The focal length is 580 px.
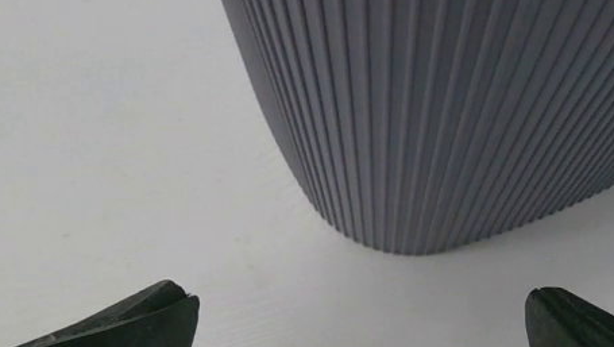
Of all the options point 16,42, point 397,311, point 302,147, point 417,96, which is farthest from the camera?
point 16,42

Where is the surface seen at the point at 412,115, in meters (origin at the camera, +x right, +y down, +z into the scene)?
(0.029, -0.016, 0.160)

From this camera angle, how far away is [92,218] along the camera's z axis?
0.930 feet

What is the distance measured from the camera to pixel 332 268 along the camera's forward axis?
0.259 m

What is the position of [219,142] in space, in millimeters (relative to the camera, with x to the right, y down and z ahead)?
(-43, -15, 301)

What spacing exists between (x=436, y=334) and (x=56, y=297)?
0.548 ft

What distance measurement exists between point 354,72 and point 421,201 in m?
0.074

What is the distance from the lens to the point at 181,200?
0.284m

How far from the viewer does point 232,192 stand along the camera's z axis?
0.284 metres

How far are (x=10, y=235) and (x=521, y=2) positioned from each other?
9.87 inches

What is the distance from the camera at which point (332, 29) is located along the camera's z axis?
13.8 cm

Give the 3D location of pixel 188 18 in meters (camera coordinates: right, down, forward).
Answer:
(-0.066, -0.087, 0.349)

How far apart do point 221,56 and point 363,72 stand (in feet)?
0.649

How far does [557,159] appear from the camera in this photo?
0.670 ft

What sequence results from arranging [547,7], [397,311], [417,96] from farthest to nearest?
[397,311] → [417,96] → [547,7]

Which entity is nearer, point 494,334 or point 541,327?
point 541,327

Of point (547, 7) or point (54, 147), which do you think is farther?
point (54, 147)

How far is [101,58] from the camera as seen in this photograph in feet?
1.107

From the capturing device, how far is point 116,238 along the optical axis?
276 millimetres

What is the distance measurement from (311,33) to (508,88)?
5.3cm

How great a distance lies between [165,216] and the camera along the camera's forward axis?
280 mm

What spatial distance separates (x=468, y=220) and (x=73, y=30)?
250mm

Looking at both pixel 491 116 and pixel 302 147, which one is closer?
pixel 491 116
